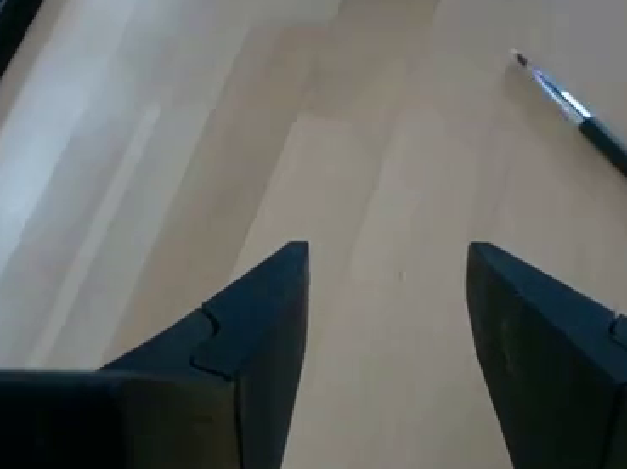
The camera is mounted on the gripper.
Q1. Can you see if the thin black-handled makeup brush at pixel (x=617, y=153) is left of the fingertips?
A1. no

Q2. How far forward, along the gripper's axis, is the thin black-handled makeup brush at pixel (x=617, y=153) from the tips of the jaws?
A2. 2.7 inches

